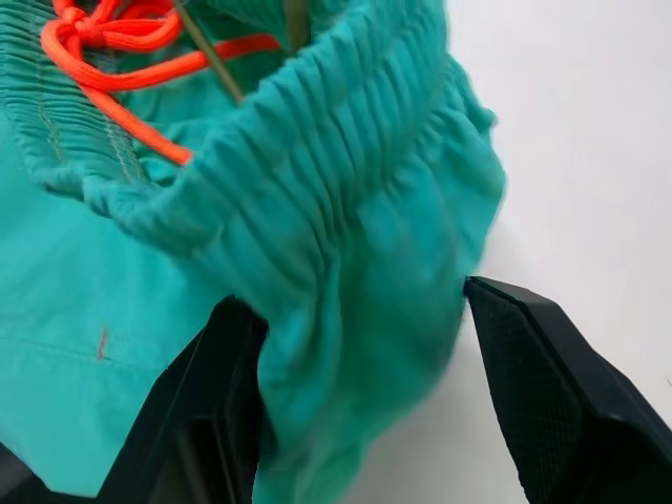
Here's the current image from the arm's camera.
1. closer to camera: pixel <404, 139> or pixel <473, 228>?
pixel <404, 139>
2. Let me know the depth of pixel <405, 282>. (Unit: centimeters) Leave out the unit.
8.0
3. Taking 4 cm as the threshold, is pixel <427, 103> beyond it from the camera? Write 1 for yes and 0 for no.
1
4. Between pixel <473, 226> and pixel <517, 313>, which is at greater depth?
pixel <473, 226>
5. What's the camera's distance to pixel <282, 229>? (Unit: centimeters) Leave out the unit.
6.5
